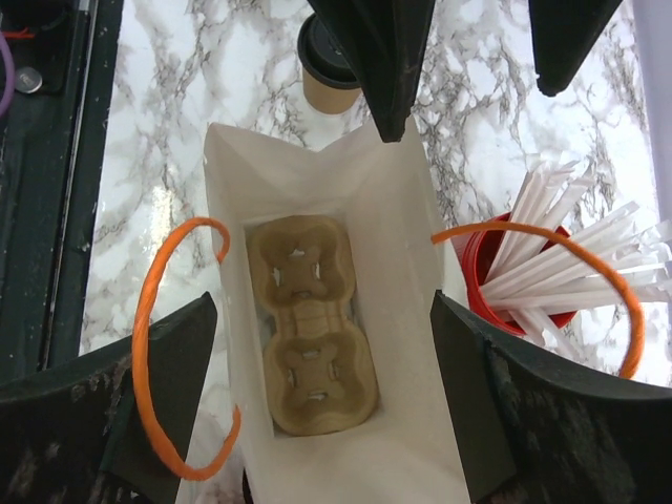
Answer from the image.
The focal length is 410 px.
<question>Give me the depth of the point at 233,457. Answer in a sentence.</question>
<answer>Measured from the camera, the point at 233,457 is 42.5 centimetres away.</answer>
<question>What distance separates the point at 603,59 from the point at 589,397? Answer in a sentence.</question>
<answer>The point at 603,59 and the point at 589,397 sit about 69.9 centimetres from each other.</answer>
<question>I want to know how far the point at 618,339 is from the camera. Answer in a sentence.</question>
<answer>The range from the camera to the point at 618,339 is 51.7 centimetres.</answer>
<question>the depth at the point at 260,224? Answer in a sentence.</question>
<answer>The camera depth at the point at 260,224 is 41.3 centimetres.</answer>
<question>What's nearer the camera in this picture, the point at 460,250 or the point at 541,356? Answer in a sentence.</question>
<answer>Between the point at 460,250 and the point at 541,356, the one that comes first in depth is the point at 541,356.</answer>
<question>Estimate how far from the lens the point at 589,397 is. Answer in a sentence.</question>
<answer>The distance from the camera to the point at 589,397 is 5.9 centimetres.</answer>
